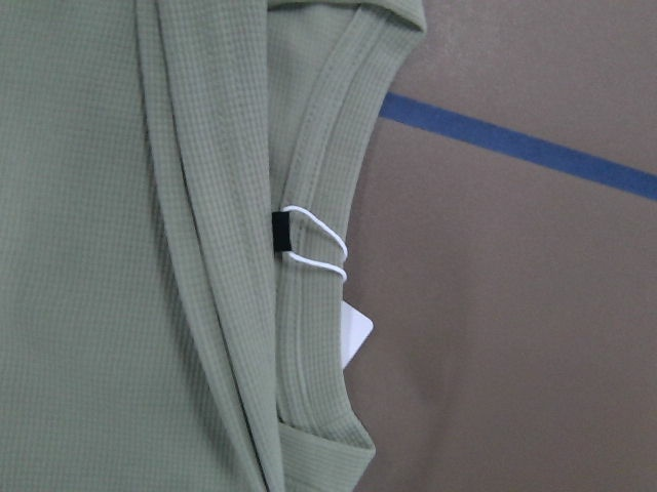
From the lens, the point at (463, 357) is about 19.1 cm away.
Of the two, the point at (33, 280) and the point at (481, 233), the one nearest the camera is the point at (33, 280).
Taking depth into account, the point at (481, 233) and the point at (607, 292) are 6.2 cm apart.
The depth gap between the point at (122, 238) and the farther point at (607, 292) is 3.6 cm.
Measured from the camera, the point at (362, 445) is 17.8 cm away.
